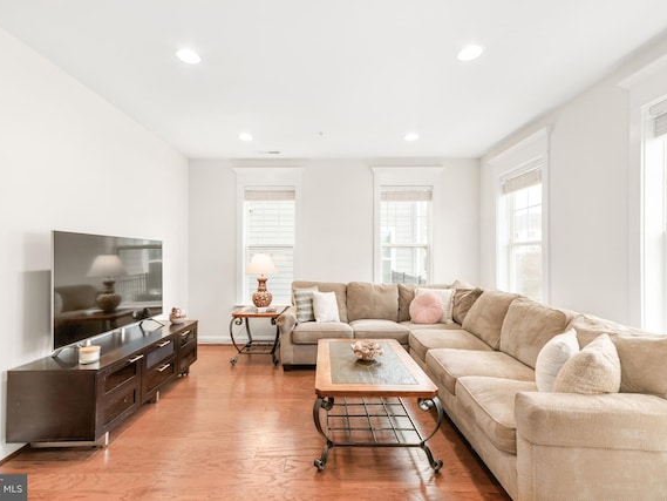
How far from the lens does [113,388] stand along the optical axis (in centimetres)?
226

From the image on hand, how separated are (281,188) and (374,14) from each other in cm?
311

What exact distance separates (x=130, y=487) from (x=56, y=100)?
263 centimetres

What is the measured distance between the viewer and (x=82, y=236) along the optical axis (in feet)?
7.77

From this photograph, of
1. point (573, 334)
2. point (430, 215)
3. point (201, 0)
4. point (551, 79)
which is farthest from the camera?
point (430, 215)

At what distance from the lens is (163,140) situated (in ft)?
13.1

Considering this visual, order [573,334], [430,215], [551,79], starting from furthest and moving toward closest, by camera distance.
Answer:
[430,215] → [551,79] → [573,334]

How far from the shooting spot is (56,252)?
2150mm

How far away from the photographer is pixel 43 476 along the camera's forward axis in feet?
6.22

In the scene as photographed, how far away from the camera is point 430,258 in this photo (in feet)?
16.0

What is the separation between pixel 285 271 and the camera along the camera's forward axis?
4.90m

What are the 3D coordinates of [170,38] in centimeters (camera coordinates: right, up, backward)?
(-102, 132, -207)

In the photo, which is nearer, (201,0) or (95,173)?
(201,0)

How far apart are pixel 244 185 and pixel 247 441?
11.2 ft

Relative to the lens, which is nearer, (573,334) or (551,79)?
(573,334)

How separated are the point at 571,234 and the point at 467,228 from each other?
73.1 inches

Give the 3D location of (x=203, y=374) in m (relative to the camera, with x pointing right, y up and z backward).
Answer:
(-1.40, -1.33, -3.57)

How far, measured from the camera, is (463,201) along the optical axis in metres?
4.89

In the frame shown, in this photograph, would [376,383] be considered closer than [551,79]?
Yes

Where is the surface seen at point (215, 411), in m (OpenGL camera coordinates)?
(-0.98, -1.32, -2.74)

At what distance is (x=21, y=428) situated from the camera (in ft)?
6.55

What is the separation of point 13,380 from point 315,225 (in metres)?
3.48

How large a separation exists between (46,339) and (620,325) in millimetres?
3922
